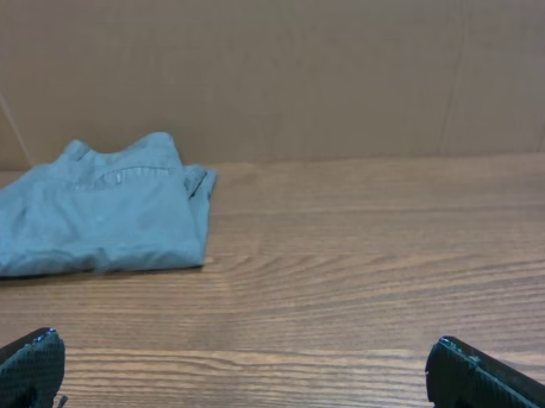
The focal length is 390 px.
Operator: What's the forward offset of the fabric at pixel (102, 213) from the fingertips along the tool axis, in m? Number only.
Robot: 0.322
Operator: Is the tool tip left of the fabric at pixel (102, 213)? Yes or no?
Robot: no
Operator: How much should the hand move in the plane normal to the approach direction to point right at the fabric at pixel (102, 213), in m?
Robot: 0.165 left / 0.118 down
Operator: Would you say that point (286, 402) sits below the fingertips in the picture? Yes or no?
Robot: yes
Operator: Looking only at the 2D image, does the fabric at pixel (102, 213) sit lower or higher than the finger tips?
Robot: higher
